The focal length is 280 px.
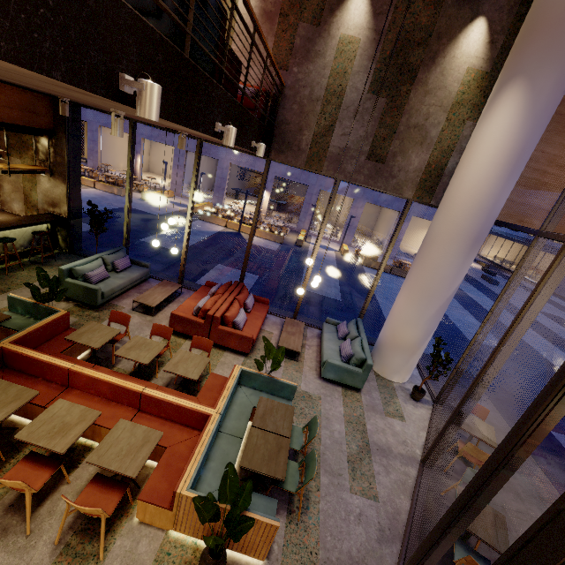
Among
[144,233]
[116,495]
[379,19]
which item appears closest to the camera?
[116,495]

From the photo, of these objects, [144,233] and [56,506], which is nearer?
[56,506]

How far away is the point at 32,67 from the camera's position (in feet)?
4.83

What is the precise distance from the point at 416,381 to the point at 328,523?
503 centimetres

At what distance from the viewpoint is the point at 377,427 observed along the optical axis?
19.9 feet

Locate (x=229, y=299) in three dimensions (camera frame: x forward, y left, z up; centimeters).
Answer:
(769, 145, -47)

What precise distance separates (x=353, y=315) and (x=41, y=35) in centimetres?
1166

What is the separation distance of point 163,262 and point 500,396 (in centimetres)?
1319

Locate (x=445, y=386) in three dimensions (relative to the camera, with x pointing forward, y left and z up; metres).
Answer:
(7.07, -4.07, -2.59)

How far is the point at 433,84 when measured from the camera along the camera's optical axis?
21.8 feet

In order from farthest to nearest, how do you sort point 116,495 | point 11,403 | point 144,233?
point 144,233, point 11,403, point 116,495

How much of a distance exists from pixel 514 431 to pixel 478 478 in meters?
0.68

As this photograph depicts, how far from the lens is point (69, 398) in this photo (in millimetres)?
4359

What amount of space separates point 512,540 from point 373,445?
7.83ft

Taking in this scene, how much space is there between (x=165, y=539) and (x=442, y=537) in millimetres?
3268

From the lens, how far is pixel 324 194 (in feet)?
103

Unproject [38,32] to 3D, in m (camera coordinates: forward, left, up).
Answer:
(1.45, 1.26, 1.29)

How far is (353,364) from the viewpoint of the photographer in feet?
22.8

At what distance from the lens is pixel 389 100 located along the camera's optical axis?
271 inches

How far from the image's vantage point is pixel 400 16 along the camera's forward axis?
6.31 metres

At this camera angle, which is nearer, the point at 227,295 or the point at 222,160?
the point at 227,295

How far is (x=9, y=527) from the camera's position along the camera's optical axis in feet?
10.6

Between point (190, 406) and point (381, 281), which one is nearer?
point (190, 406)
